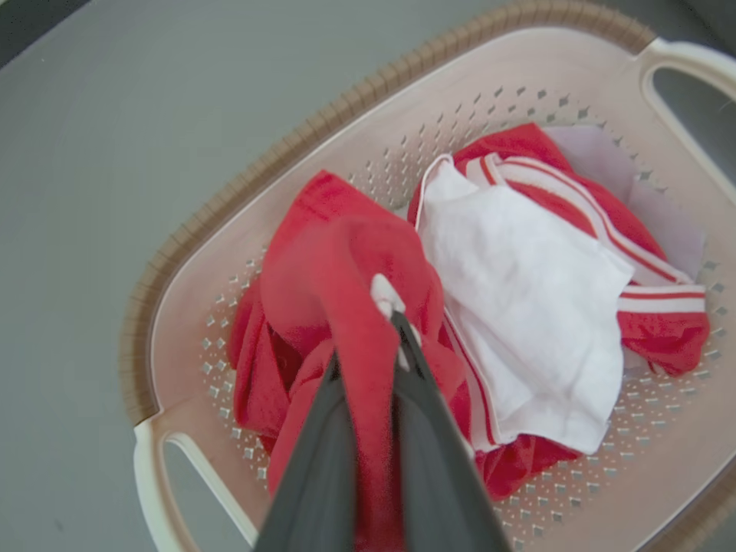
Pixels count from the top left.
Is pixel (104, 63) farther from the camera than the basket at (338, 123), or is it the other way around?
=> Pixel (104, 63)
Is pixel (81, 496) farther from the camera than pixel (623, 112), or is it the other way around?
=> Pixel (81, 496)
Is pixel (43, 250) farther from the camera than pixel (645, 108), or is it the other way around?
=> Pixel (43, 250)
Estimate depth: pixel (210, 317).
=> 21.6cm
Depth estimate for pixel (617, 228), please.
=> 20.1cm
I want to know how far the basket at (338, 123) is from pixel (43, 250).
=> 29.9cm
